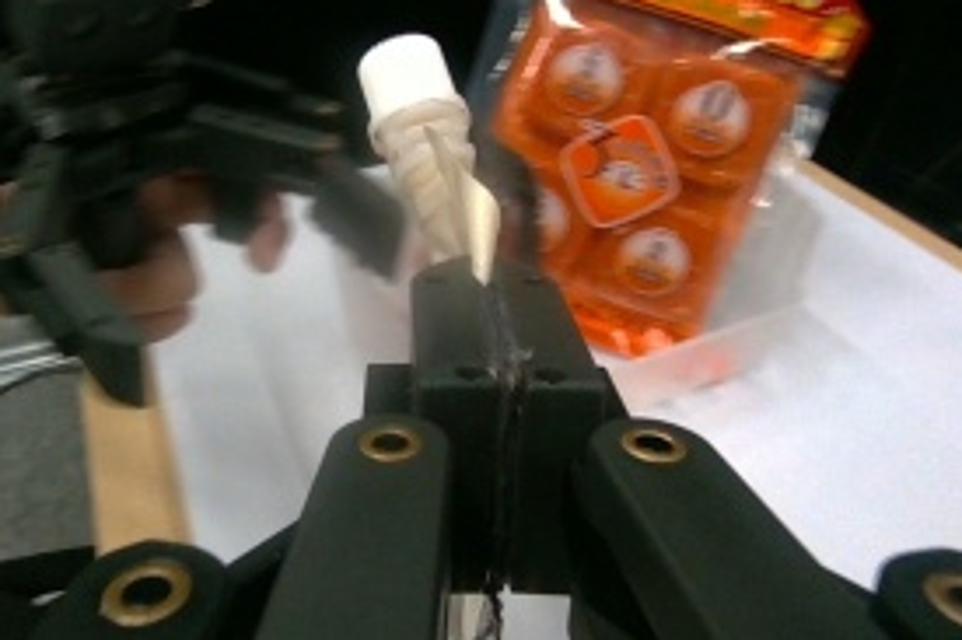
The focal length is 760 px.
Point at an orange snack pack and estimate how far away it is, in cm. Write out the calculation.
Pixel: (694, 26)
Edge pixels: (498, 88), (783, 122)
Apparent size = sqrt((783 - 498)^2 + (122 - 88)^2) = 287 px
Real size ≈ 14.8 cm
Depth = focal length * real size / apparent size = 760 * 14.8 / 287 = 39.2 cm
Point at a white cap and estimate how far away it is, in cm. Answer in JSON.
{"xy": [404, 71], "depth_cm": 12.6}
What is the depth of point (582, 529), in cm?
7.7
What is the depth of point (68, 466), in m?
1.221
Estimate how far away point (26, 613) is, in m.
0.365
